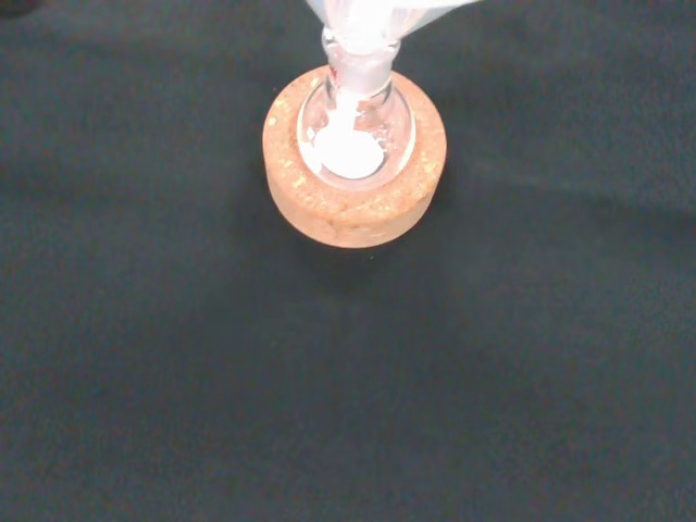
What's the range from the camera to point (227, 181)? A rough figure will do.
about 30 centimeters
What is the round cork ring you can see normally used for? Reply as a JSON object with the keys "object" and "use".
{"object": "cork ring", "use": "holding a round-bottomed flask upright"}
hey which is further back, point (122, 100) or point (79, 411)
point (122, 100)
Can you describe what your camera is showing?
A small clear glass flask with white material inside and something pale and flared at its neck sits in a round cork ring on a dark surface.
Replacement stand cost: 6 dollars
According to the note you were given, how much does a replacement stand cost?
6 dollars
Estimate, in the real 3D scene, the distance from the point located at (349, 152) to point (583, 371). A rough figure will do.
about 14 centimeters
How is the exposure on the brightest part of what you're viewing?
Overexposed, washed out to white
